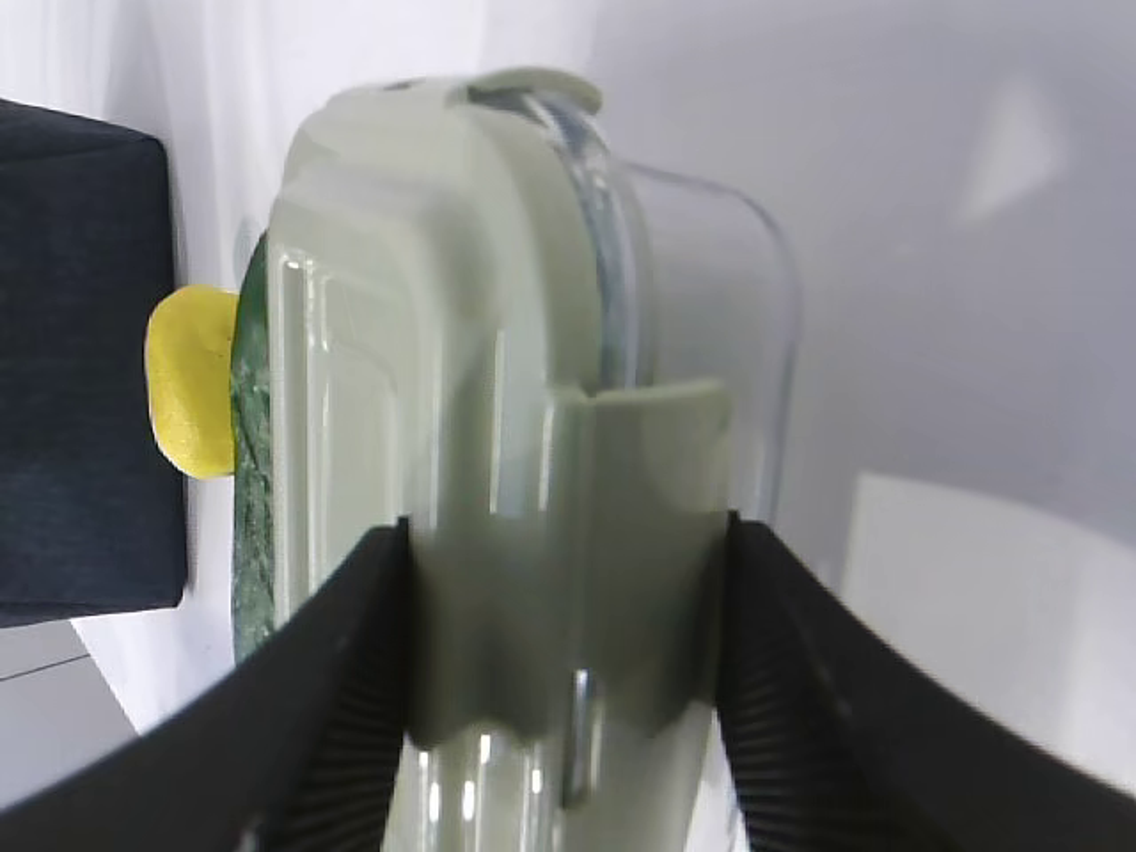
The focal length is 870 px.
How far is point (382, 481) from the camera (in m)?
0.129
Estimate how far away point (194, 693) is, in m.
0.492
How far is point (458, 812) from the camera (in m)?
0.114
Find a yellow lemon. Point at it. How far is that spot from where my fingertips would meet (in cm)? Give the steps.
Where the fingertips would meet: at (563, 577), depth ~ 12.1 cm
Yellow lemon: at (196, 318), depth ~ 30.4 cm
Ahead = object depth - fingertip depth = 30.4 - 12.1 = 18.3 cm
Right of the fingertips ~ -12.9 cm
Down from the fingertips ~ -5.2 cm
Straight-line distance = sqrt(ahead**2 + right**2 + down**2) = sqrt(18.3**2 + (-12.9)**2 + (-5.2)**2) = 23.0 cm
